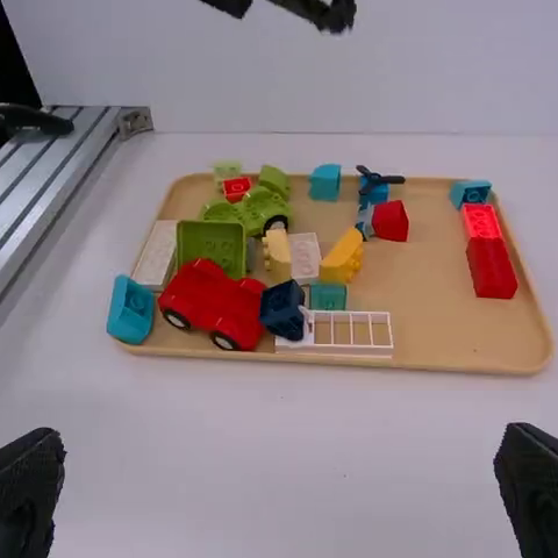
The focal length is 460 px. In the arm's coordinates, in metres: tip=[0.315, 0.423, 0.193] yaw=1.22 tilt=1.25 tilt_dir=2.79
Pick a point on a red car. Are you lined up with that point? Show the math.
Red car: at (212, 305)
Where the gripper would land if lowered straight down: below the picture
Error right in the picture ~ -0.063 m
Error up in the picture ~ 0.218 m
Picture right, in the arm's axes = (cos(yaw), sin(yaw)) = (cos(1.22), sin(1.22)) = (0.344, 0.939)
Picture up, in the arm's axes = (-sin(yaw), cos(yaw)) = (-0.939, 0.344)
Move = error right * picture right + error up * picture up = -0.063 * (0.344, 0.939) + 0.218 * (-0.939, 0.344) = (-0.226, 0.016) m
New position = tip + move = (0.315, 0.423) + (-0.226, 0.016) = (0.089, 0.439) m
Length of the move = sqrt((-0.226)**2 + 0.016**2) = 0.227 m
Lined up (within 0.02 m)? 0.227 >= 0.02, so no
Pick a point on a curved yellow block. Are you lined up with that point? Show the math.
Curved yellow block: at (341, 256)
Where the gripper would land if lowered straight down: below the picture
Error right in the picture ~ 0.051 m
Error up in the picture ~ 0.277 m
Picture right, in the arm's axes = (cos(yaw), sin(yaw)) = (cos(1.22), sin(1.22)) = (0.344, 0.939)
Picture up, in the arm's axes = (-sin(yaw), cos(yaw)) = (-0.939, 0.344)
Move = error right * picture right + error up * picture up = 0.051 * (0.344, 0.939) + 0.277 * (-0.939, 0.344) = (-0.243, 0.143) m
New position = tip + move = (0.315, 0.423) + (-0.243, 0.143) = (0.072, 0.566) m
Length of the move = sqrt((-0.243)**2 + 0.143**2) = 0.282 m
Lined up (within 0.02 m)? 0.282 >= 0.02, so no
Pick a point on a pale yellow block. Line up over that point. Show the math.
Pale yellow block: at (277, 254)
Where the gripper would land if lowered straight down: below the picture
Error right in the picture ~ -0.009 m
Error up in the picture ~ 0.282 m
Picture right, in the arm's axes = (cos(yaw), sin(yaw)) = (cos(1.22), sin(1.22)) = (0.344, 0.939)
Picture up, in the arm's axes = (-sin(yaw), cos(yaw)) = (-0.939, 0.344)
Move = error right * picture right + error up * picture up = -0.009 * (0.344, 0.939) + 0.282 * (-0.939, 0.344) = (-0.268, 0.089) m
New position = tip + move = (0.315, 0.423) + (-0.268, 0.089) = (0.047, 0.512) m
Length of the move = sqrt((-0.268)**2 + 0.089**2) = 0.282 m
Lined up before moving (within 0.02 m)? 0.282 >= 0.02, so no
